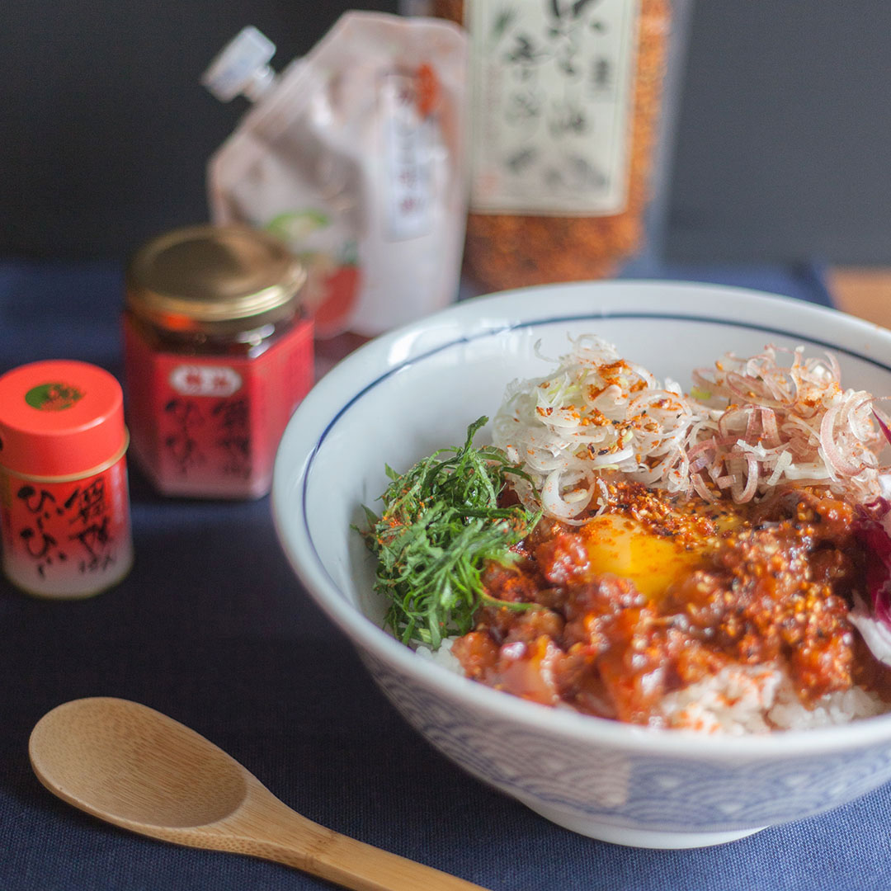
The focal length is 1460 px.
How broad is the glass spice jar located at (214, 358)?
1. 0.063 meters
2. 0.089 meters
1
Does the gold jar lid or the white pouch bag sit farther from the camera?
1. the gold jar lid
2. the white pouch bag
2
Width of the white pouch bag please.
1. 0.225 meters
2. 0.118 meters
2
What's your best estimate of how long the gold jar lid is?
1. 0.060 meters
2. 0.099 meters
1
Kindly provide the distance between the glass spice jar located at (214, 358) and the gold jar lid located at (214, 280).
0.027 meters
